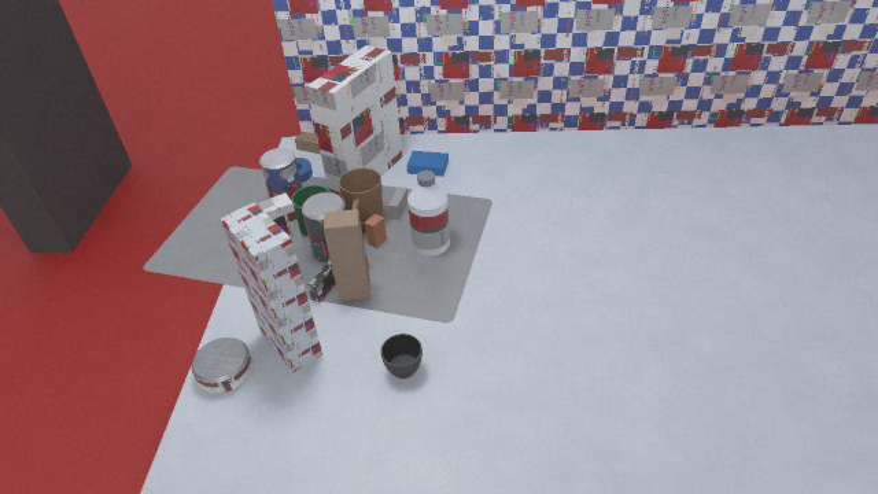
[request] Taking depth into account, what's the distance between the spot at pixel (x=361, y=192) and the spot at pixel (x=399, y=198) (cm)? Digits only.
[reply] 10.6
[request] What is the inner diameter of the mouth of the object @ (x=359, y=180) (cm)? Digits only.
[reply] 7.4
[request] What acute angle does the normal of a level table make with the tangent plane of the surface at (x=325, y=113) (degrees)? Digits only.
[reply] 0
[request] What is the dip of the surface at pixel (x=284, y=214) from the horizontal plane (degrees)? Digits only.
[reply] 89
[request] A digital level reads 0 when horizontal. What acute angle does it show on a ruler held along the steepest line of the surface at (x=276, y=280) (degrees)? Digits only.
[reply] 90
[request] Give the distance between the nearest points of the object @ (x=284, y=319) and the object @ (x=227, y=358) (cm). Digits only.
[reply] 3.5
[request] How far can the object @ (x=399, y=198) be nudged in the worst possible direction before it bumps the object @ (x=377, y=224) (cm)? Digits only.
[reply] 5.1
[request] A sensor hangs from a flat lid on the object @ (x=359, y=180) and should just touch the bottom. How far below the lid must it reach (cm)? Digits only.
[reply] 9.5
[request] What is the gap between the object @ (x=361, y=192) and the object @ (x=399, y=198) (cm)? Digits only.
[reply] 1.1
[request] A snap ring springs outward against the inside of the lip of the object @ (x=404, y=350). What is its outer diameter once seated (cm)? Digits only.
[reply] 5.7
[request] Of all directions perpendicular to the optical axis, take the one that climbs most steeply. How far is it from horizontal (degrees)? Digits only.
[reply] 48
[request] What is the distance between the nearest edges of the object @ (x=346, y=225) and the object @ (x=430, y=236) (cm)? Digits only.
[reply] 10.5
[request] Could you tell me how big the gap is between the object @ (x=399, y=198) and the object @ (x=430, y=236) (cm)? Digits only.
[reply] 5.7
